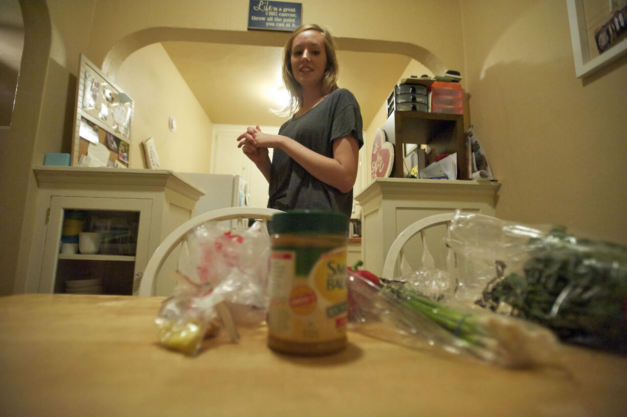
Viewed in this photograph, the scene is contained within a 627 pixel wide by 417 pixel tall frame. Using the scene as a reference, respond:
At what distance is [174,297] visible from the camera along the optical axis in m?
0.32

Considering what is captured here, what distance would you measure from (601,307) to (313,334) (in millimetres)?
250

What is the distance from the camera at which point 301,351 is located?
240 millimetres

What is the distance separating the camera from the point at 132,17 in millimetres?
1541

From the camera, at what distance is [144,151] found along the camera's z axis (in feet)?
6.97

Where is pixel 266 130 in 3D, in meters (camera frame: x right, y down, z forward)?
(-0.67, -1.11, 4.05)

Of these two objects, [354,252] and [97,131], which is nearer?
[97,131]

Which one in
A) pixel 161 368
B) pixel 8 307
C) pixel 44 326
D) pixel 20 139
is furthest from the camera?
pixel 20 139

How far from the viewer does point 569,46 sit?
2.97 feet

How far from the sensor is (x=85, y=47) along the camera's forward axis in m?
1.46

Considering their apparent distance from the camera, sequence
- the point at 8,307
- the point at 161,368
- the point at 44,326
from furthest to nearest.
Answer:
the point at 8,307 → the point at 44,326 → the point at 161,368

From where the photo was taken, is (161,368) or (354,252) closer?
(161,368)

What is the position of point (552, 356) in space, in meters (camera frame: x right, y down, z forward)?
(0.20, 0.12, 0.24)

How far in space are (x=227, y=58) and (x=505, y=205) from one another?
250cm

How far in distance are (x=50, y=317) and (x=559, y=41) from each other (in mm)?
1452

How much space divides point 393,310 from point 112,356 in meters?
0.28

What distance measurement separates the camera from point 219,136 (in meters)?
4.05

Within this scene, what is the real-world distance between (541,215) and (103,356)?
126cm

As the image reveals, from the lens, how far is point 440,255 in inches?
48.8

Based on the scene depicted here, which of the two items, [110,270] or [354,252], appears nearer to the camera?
[110,270]

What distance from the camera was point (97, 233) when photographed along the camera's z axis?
1.24 meters

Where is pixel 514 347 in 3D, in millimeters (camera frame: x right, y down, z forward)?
(161, 112, 228)

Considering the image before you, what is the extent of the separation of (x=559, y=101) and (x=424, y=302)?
1032 millimetres
